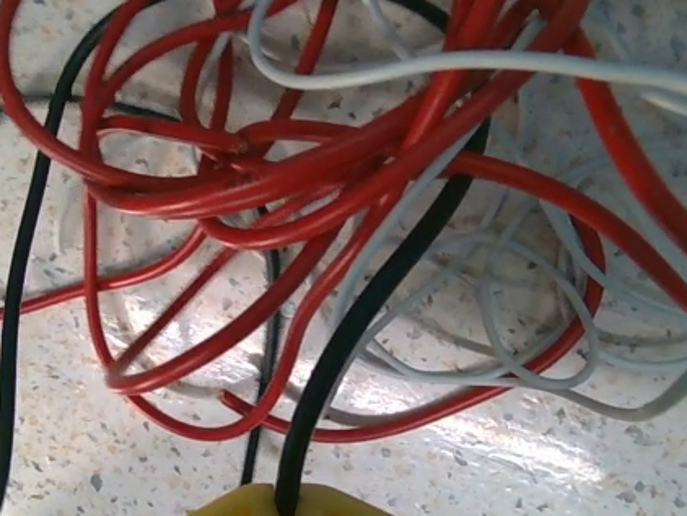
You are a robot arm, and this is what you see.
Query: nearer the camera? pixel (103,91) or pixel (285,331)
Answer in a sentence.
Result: It looks like pixel (103,91) is nearer.
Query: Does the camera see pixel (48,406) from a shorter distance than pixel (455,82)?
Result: nope
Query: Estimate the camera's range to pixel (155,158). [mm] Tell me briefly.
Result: 146 mm, roughly.
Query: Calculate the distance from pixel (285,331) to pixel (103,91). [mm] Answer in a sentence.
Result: The distance is about 66 mm.
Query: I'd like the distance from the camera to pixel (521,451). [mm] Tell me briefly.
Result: About 145 mm from the camera.
